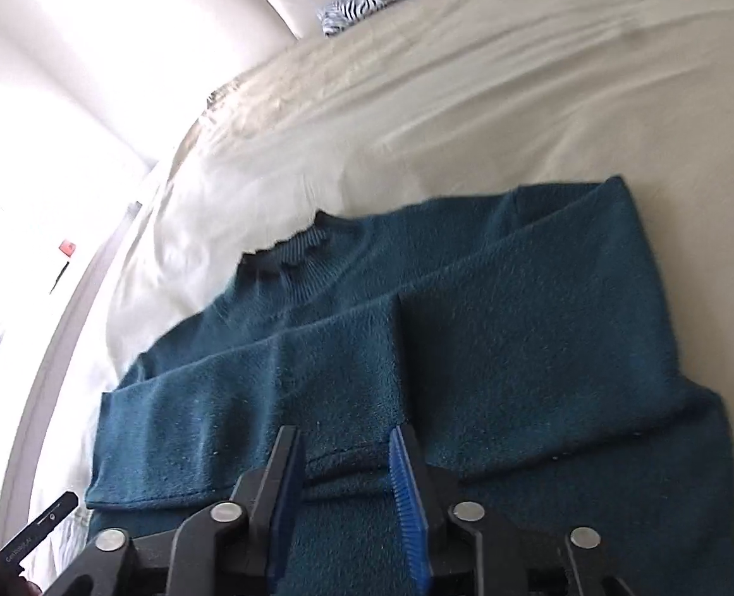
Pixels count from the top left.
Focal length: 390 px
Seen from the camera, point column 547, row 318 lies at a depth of 197 millimeters.
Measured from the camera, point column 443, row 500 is 80 millimeters away.
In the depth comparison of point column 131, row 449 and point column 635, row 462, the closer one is point column 635, row 462.
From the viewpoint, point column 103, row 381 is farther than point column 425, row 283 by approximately 215 millimeters.
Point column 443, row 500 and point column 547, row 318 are 147 millimeters apart.
